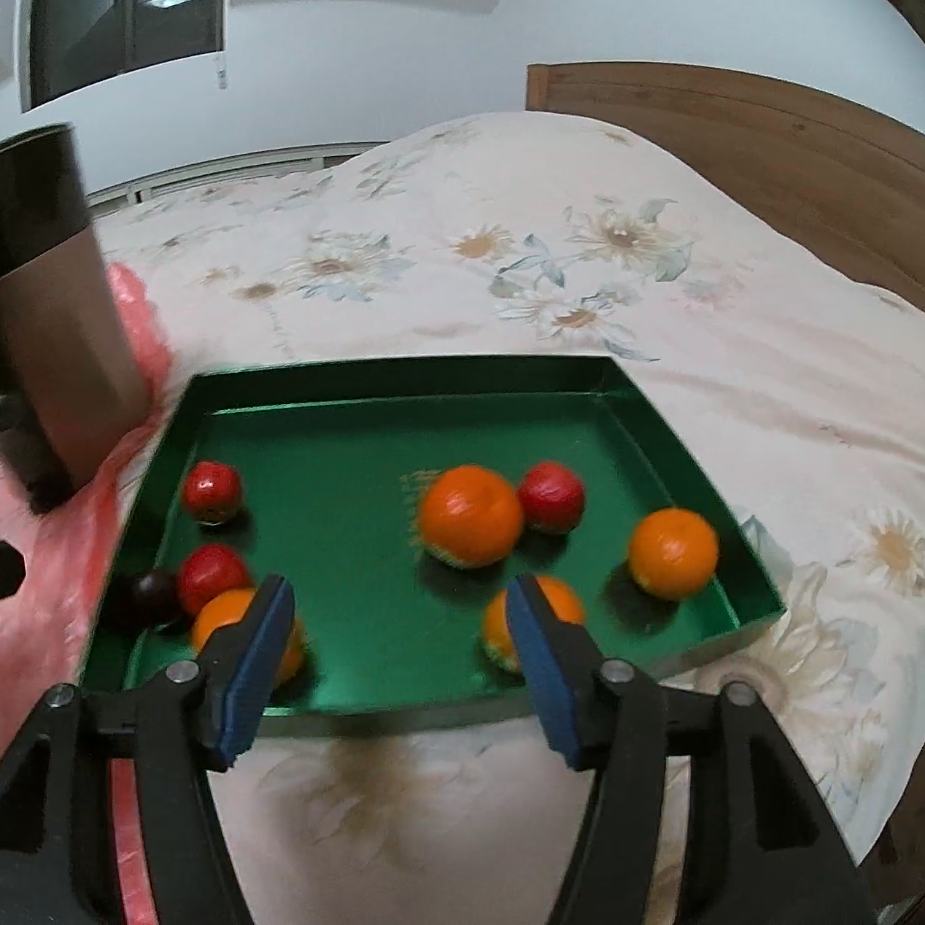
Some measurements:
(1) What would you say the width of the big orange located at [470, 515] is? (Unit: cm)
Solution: 4.3 centimeters
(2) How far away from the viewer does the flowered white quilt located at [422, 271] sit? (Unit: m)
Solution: 0.479 meters
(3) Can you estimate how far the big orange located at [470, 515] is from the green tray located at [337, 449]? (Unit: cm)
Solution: 11.1 centimeters
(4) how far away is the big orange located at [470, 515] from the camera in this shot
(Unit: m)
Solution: 0.181 meters
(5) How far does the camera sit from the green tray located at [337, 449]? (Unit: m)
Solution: 0.265 meters
